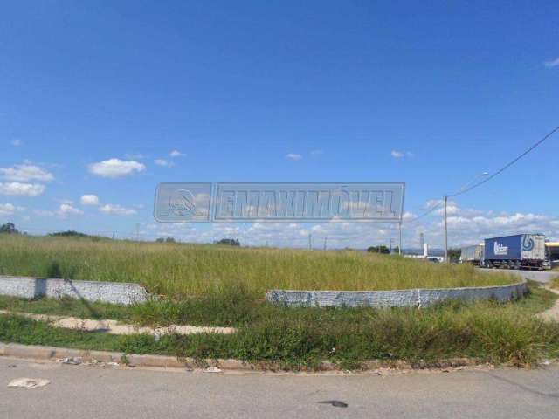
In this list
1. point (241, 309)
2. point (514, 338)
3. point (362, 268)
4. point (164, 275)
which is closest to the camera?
point (514, 338)

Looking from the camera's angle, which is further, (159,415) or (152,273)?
(152,273)

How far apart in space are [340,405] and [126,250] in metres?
14.1

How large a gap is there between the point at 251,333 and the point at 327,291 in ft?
11.2

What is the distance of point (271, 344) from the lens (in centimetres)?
607

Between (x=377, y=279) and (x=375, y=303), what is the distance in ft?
7.12

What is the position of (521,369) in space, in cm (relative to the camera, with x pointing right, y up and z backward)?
(358, -237, -596)

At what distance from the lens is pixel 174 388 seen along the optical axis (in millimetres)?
4941

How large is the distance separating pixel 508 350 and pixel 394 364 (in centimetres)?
189

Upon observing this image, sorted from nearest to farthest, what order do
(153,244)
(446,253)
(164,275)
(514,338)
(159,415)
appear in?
(159,415), (514,338), (164,275), (153,244), (446,253)

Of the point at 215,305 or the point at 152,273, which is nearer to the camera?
the point at 215,305

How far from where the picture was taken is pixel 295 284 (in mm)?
10766

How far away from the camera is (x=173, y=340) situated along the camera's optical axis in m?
6.36

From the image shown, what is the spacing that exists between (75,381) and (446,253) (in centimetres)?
3257

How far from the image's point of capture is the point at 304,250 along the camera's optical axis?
2398 centimetres

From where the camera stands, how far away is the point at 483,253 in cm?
5716

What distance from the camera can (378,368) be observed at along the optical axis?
5871 mm

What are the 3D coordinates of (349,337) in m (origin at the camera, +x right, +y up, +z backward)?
(1.10, -2.00, -6.31)

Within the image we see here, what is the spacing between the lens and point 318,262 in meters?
14.9

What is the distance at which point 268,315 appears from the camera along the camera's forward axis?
7977mm

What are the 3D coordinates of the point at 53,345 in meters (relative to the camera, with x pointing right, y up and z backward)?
(-3.60, -2.17, -6.44)

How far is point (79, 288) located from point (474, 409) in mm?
9077

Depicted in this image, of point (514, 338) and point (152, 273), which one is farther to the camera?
point (152, 273)
